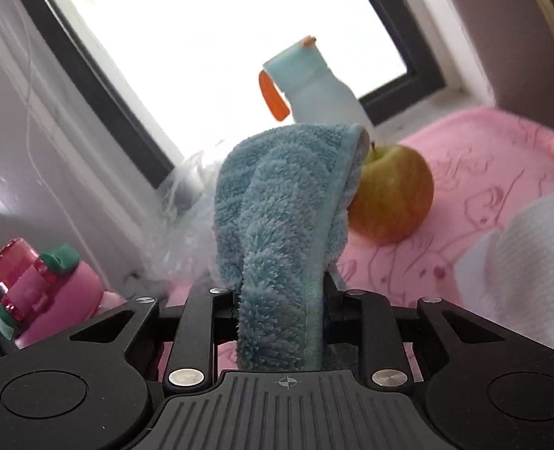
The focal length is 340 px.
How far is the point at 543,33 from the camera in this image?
255mm

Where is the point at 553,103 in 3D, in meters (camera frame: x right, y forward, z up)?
(0.330, 0.293, 0.140)

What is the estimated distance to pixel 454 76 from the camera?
39.4cm

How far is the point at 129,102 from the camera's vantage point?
523 mm

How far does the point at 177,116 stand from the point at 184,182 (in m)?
0.19

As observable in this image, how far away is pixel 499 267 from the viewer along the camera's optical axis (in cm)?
15.0

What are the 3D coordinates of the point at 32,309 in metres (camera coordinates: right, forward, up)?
(-0.139, 0.155, -0.050)

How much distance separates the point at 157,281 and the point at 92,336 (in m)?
0.50

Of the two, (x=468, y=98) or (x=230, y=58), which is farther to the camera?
(x=230, y=58)

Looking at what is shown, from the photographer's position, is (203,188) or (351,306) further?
(203,188)

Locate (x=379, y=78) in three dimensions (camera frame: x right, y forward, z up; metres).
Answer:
(0.153, 0.467, 0.219)

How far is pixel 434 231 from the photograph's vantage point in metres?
0.24

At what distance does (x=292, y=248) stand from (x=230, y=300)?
0.082ft

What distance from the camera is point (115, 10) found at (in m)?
0.44

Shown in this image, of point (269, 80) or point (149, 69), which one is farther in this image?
point (149, 69)

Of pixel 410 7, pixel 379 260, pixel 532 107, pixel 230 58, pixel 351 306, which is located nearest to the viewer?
pixel 351 306

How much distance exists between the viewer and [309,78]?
295 mm

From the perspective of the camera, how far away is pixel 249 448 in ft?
0.15

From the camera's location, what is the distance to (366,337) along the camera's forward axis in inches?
2.88

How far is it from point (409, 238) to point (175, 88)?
1.441 ft

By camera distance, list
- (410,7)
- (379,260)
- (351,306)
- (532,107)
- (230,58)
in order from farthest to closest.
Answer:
(230,58) → (410,7) → (532,107) → (379,260) → (351,306)

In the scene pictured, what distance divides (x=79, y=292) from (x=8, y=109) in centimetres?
44.9

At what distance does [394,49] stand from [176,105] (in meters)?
0.35
